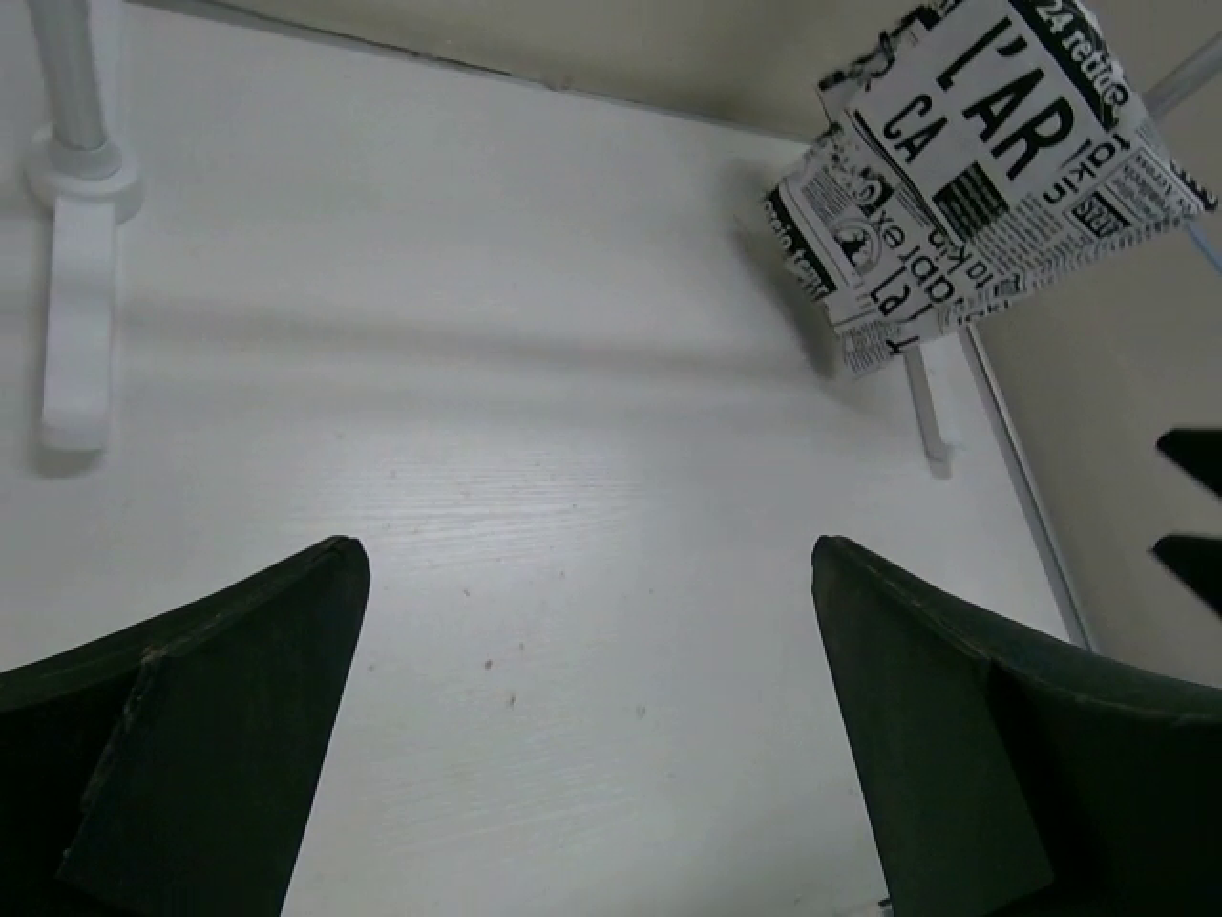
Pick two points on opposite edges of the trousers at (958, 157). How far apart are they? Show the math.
Physical size ≈ 27.9 cm
Opposite edges: (777, 241), (1127, 80)
Size in the image = √((1127 − 777)² + (241 − 80)²) = 385 px
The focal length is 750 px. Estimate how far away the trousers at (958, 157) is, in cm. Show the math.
Distance = focal length × physical size ÷ size in the image = 750 × 27.9 ÷ 385 = 54.4 cm
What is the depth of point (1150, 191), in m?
0.475
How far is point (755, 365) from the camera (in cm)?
65.4
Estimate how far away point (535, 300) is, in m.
0.577
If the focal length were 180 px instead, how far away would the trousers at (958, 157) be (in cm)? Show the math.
Distance = focal length × physical size ÷ size in the image = 180 × 27.9 ÷ 385 = 13.0 cm
